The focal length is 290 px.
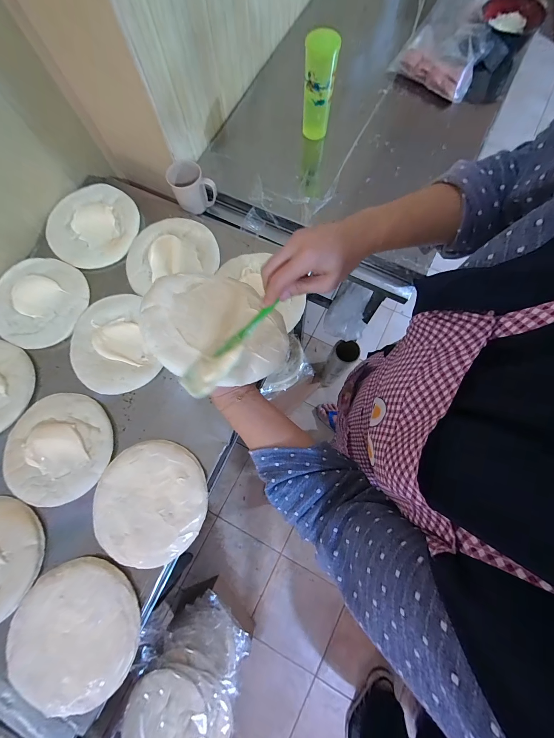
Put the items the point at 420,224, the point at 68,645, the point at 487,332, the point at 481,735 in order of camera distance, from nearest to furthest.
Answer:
the point at 481,735 < the point at 487,332 < the point at 420,224 < the point at 68,645

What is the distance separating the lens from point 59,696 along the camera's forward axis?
434 mm

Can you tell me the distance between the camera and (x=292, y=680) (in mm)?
1125

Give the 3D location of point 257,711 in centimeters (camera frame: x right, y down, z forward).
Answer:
(-7.7, 134.2, 113.3)

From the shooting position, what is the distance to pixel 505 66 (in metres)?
0.745

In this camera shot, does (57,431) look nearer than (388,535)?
No

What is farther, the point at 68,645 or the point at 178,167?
the point at 178,167

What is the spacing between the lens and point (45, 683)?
43.3 cm

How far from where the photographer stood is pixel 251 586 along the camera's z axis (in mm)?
1195

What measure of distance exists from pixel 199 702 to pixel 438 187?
44.57 inches

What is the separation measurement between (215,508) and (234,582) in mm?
298

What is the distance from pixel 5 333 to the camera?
616 millimetres

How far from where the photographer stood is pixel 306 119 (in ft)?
2.239

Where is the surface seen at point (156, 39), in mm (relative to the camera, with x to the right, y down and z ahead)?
(-208, -570, 501)

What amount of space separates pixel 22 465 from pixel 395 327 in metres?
1.288

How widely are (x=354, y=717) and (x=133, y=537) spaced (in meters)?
1.382

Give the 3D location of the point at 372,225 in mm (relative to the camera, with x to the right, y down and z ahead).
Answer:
(103, -153, 310)

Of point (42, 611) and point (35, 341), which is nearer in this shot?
point (42, 611)

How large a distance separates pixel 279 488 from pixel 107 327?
1.652ft

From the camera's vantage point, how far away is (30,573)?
1.599 feet

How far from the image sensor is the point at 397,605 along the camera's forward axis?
0.633ft

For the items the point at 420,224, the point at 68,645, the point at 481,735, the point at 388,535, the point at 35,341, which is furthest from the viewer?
the point at 35,341

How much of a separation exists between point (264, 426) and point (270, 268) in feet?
0.602
